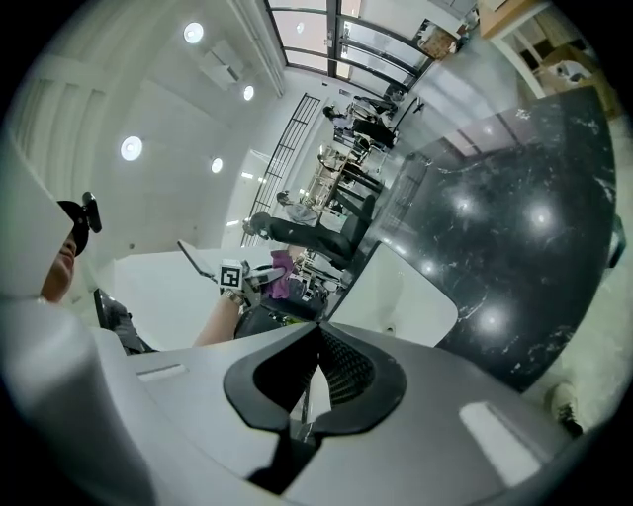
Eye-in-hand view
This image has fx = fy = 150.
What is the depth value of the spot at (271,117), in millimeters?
4367 mm

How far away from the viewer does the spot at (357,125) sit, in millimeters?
2371 mm

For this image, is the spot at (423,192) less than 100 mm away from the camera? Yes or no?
No

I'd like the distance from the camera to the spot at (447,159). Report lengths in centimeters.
20.6 cm

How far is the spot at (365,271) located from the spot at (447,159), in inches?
13.0 in

